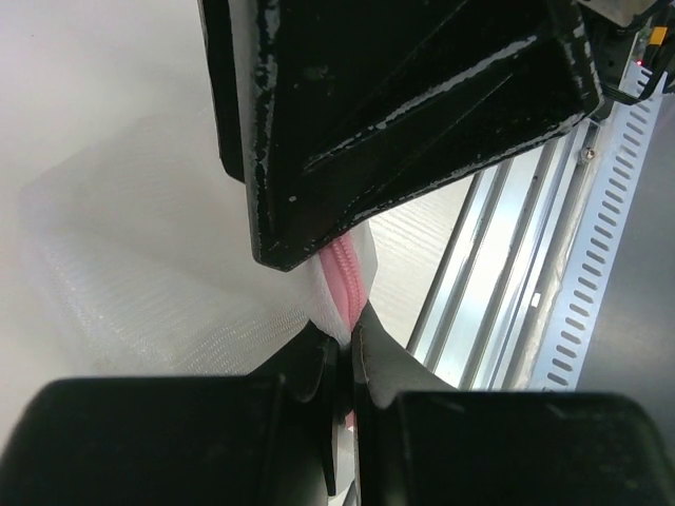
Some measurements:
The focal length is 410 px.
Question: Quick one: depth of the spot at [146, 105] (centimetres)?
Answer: 25 cm

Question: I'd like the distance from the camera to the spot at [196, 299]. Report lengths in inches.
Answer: 9 in

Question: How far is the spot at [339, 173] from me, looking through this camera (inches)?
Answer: 3 in

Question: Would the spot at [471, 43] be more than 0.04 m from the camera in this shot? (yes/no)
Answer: Yes

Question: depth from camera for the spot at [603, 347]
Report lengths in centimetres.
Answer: 31 cm

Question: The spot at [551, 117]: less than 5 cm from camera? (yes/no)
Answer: No

